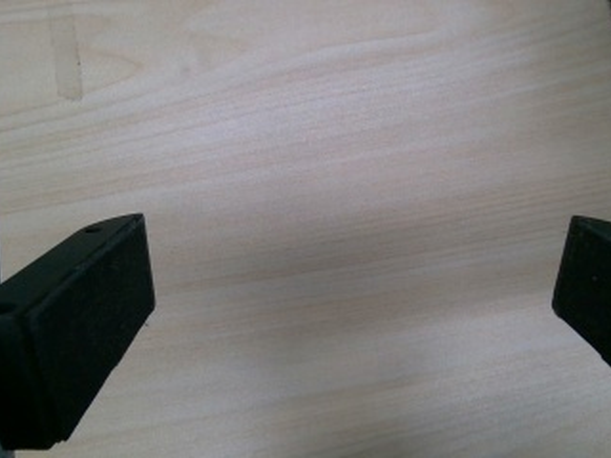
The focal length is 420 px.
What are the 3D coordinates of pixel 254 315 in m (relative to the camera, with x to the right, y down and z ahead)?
(-0.018, 0.031, 0.147)

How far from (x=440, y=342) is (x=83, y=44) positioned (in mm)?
175

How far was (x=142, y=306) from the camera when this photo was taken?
91mm

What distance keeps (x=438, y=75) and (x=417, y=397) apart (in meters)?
0.12

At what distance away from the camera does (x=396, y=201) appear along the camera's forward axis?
0.15 m

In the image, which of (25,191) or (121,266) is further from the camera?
(25,191)

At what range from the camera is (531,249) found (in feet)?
0.48

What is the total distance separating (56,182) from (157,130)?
0.04 meters

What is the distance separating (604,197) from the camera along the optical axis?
0.482ft

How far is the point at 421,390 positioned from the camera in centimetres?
14.1

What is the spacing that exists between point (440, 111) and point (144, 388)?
14.6cm

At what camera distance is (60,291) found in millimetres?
64

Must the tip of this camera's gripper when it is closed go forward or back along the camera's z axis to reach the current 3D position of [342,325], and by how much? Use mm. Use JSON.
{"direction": "forward", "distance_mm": 35}

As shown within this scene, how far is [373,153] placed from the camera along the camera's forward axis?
153 millimetres

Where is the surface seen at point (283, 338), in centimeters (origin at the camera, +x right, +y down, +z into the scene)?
(-0.8, 3.8, 14.6)

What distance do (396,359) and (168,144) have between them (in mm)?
114

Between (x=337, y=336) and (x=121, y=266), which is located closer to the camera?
(x=121, y=266)

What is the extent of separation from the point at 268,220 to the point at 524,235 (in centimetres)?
9.3

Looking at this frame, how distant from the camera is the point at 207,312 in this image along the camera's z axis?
14.8 cm

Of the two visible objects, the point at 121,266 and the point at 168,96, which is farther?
the point at 168,96

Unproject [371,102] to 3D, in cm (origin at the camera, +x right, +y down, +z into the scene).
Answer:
(2.5, -4.8, 15.6)

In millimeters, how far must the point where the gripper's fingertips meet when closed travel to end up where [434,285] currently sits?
50

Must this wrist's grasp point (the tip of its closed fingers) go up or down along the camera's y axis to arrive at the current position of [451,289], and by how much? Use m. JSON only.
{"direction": "down", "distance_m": 0.019}

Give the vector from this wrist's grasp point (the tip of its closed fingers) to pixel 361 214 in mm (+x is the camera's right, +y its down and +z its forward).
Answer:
(6, -7, 40)

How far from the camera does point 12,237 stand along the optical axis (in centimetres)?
15.5
